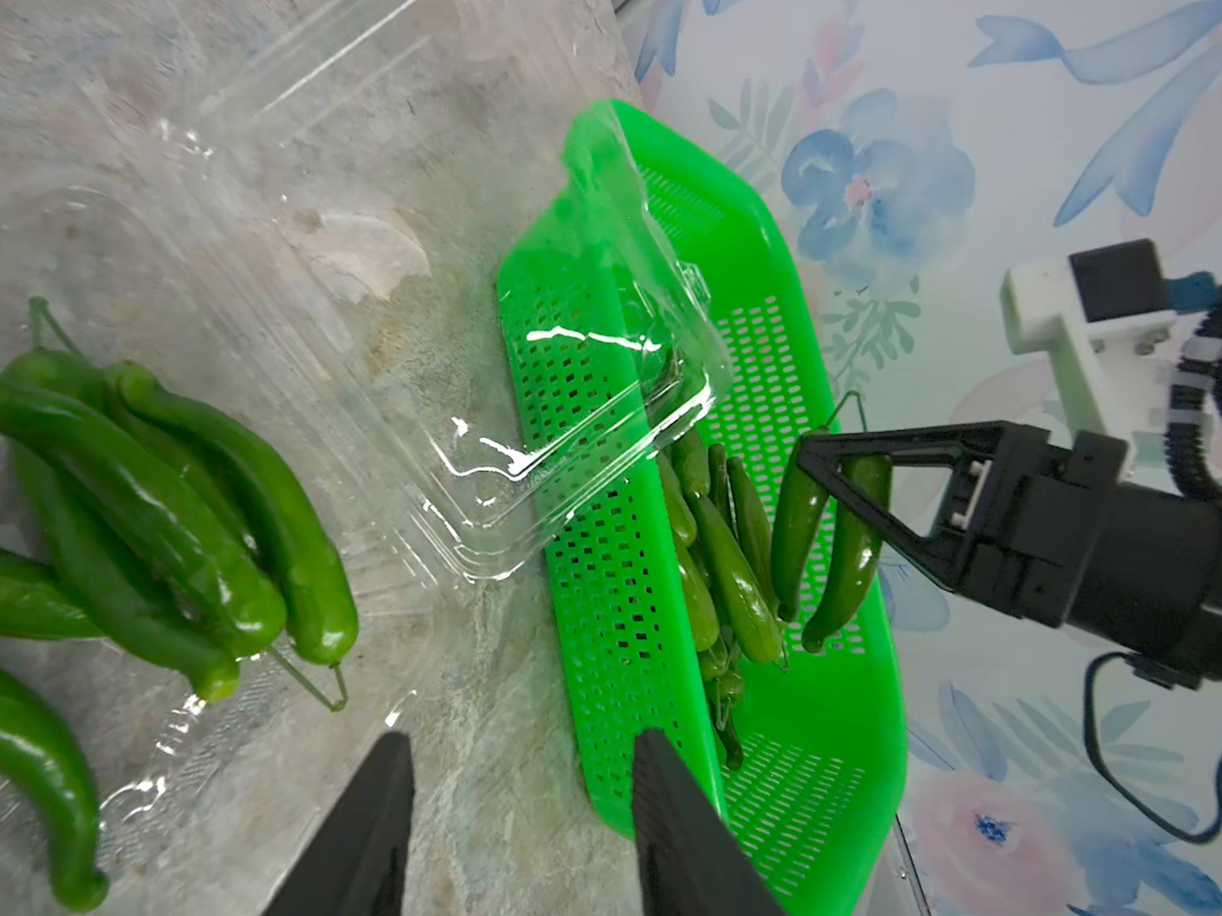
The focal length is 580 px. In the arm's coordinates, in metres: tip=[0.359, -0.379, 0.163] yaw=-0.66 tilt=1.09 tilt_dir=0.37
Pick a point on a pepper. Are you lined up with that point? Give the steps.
Pepper: at (151, 507)
Going straight down, the gripper lands at: (213, 717)
Error right in the image: about -0.041 m
Error up in the image: about 0.049 m
Image right, in the arm's axes = (cos(yaw), sin(yaw)) = (cos(-0.66), sin(-0.66)) = (0.790, -0.613)
Image up, in the arm's axes = (-sin(yaw), cos(yaw)) = (0.613, 0.790)
Move = error right * image right + error up * image up = -0.041 * (0.790, -0.613) + 0.049 * (0.613, 0.790) = (-0.002, 0.064) m
Goal = tip + move = (0.359, -0.379) + (-0.002, 0.064) = (0.357, -0.315) m
Length of the move = sqrt((-0.002)^2 + 0.064^2) = 0.064 m
Lined up (within 0.02 m)? 0.064 >= 0.02, so no
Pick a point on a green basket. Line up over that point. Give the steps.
Green basket: at (812, 796)
Going straight down, the gripper lands at: (213, 717)
Error right in the image: about 0.319 m
Error up in the image: about -0.050 m
Image right, in the arm's axes = (cos(yaw), sin(yaw)) = (cos(-0.66), sin(-0.66)) = (0.790, -0.613)
Image up, in the arm's axes = (-sin(yaw), cos(yaw)) = (0.613, 0.790)
Move = error right * image right + error up * image up = 0.319 * (0.790, -0.613) + (-0.050) * (0.613, 0.790) = (0.221, -0.235) m
Goal = tip + move = (0.359, -0.379) + (0.221, -0.235) = (0.580, -0.614) m
Length of the move = sqrt(0.221^2 + (-0.235)^2) = 0.323 m
Lined up to begin with (within 0.02 m)? 0.323 >= 0.02, so no
